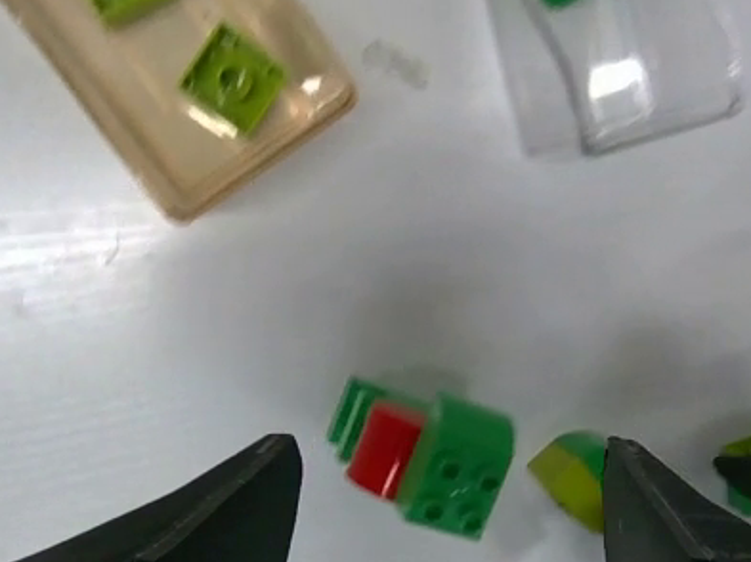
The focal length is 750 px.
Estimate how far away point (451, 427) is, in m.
0.27
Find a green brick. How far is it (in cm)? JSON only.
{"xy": [463, 452], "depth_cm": 27.3}
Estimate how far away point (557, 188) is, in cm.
36.8
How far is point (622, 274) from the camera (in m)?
0.39
